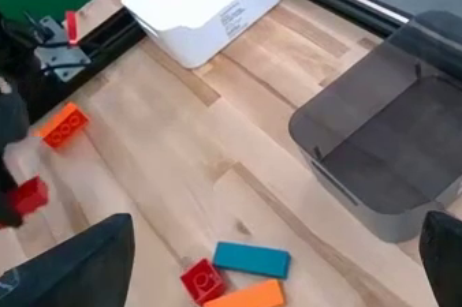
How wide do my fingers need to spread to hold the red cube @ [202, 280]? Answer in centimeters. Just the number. 3.2
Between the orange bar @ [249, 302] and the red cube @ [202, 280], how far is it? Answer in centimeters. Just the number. 5.2
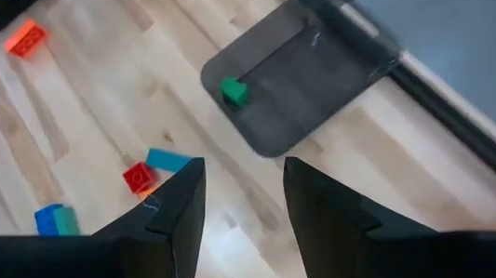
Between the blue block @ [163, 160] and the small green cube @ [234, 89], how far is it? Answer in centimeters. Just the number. 13.5
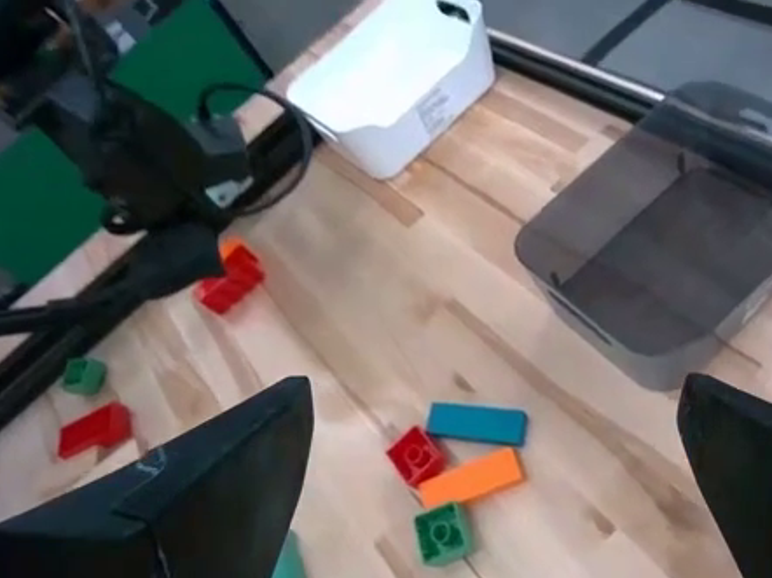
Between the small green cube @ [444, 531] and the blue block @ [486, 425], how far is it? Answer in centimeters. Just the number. 7.8
